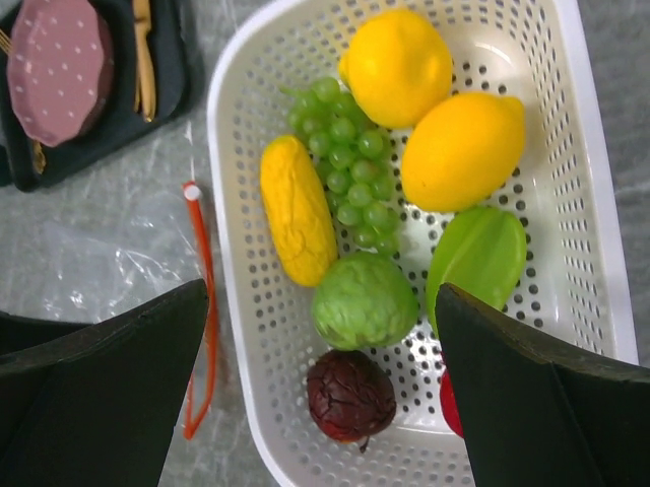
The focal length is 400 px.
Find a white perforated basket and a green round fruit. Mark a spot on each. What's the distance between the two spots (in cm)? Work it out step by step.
White perforated basket: pixel (520, 48), depth: about 26.4 cm
Green round fruit: pixel (364, 306), depth: about 26.0 cm
Gap across the image: about 20.2 cm
Depth gap = 26.4 - 26.0 = 0.4 cm
Straight-line distance = sqrt(gap across the image^2 + depth gap^2) = sqrt(20.2^2 + 0.4^2) = 20.2 cm
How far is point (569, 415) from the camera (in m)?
0.064
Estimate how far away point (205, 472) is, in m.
0.438
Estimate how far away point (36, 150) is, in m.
0.547
